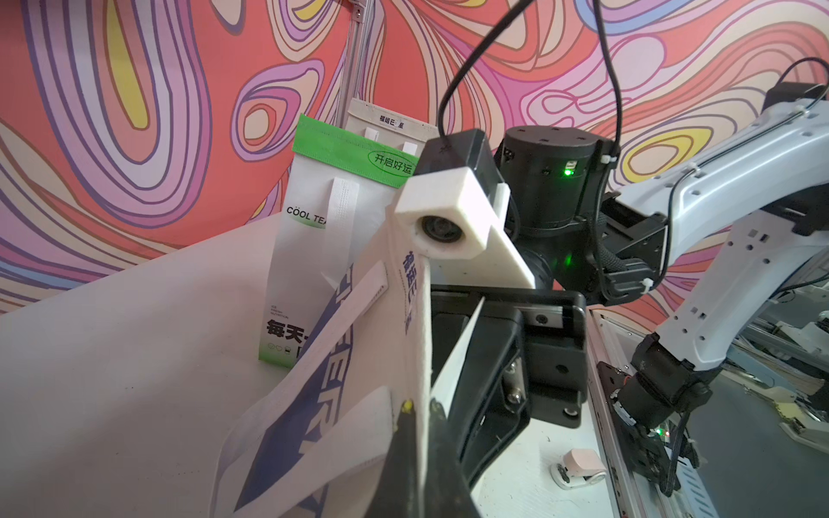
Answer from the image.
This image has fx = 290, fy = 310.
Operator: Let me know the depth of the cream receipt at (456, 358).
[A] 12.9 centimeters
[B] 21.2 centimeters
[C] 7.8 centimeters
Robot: A
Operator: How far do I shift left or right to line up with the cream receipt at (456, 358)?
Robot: right: 1.8 centimeters
